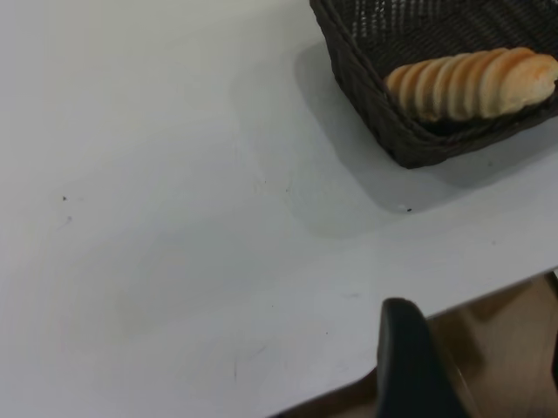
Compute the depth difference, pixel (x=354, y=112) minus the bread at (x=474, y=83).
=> approximately 119 mm
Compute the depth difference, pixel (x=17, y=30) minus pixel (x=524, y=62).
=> approximately 169 mm
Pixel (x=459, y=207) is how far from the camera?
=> approximately 457 mm
